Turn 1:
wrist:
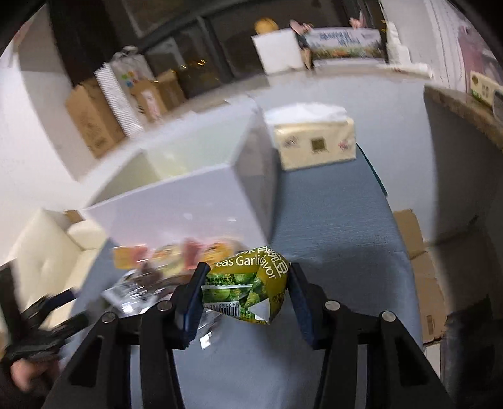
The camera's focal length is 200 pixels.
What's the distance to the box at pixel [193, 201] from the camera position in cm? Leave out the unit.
19.1
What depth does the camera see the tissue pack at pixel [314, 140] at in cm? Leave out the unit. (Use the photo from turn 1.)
29.4
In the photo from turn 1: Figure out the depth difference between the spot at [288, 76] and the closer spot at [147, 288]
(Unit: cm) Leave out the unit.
27.2
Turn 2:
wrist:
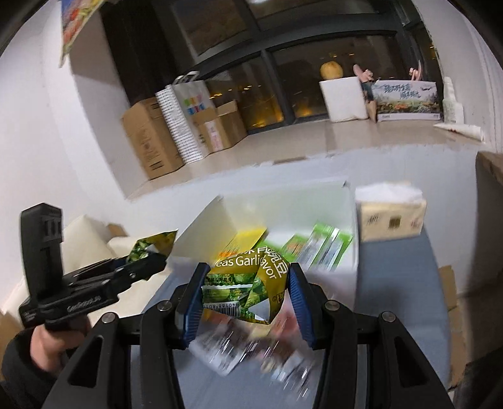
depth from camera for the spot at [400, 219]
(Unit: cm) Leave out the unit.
27.5
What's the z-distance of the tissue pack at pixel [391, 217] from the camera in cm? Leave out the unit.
28.1
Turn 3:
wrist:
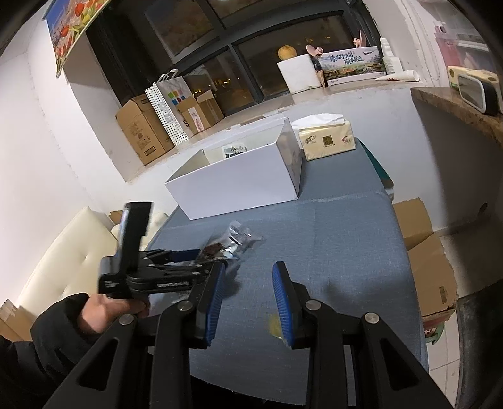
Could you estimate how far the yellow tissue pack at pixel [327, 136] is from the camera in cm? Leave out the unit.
43.0
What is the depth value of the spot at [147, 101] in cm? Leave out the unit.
88.8
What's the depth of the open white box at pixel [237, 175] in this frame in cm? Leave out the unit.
37.1
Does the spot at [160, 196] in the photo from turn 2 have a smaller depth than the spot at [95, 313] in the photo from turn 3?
No.
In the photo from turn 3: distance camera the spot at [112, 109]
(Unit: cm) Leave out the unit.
89.1
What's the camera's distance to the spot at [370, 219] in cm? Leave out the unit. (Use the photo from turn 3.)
25.4
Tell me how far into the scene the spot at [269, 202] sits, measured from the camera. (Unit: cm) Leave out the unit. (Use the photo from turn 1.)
26.0
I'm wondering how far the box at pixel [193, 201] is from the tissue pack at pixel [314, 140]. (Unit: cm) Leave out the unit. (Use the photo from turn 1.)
21.5
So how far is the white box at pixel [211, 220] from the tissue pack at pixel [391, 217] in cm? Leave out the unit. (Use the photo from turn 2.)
35.8
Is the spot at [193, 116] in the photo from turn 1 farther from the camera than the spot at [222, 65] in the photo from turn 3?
No.
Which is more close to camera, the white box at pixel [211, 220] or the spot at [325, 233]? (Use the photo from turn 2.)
spot at [325, 233]
